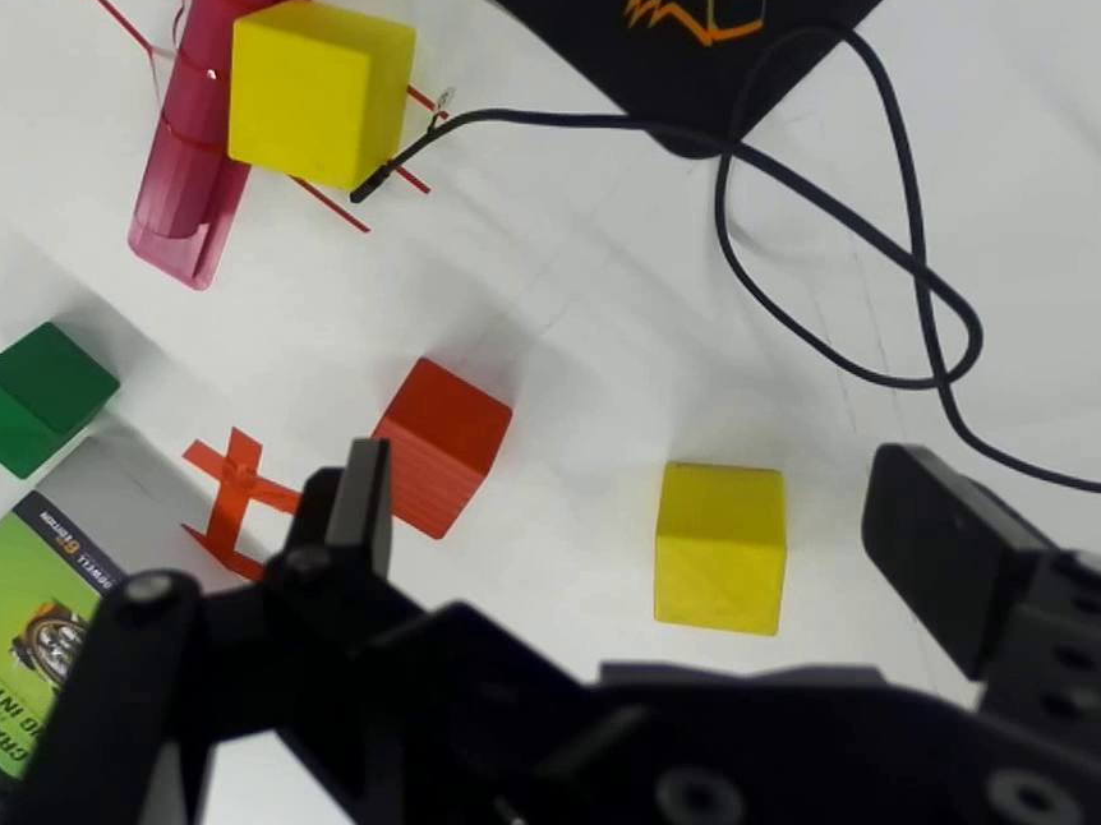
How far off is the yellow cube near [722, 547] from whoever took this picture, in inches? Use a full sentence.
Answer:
The z-distance from the camera to the yellow cube near [722, 547] is 14.5 in.
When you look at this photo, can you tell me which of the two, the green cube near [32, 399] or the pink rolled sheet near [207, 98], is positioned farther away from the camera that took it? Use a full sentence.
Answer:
Ranking the green cube near [32, 399] and the pink rolled sheet near [207, 98] by depth, the farther comes out as the green cube.
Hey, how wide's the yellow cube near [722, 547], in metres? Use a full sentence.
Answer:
For the yellow cube near [722, 547], the width is 0.051 m.
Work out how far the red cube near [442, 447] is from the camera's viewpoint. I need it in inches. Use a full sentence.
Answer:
From where the picture was taken, the red cube near [442, 447] is about 15.4 in away.
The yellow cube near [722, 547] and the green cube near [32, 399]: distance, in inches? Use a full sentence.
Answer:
As the crow flies, the yellow cube near [722, 547] to the green cube near [32, 399] is 13.7 in.
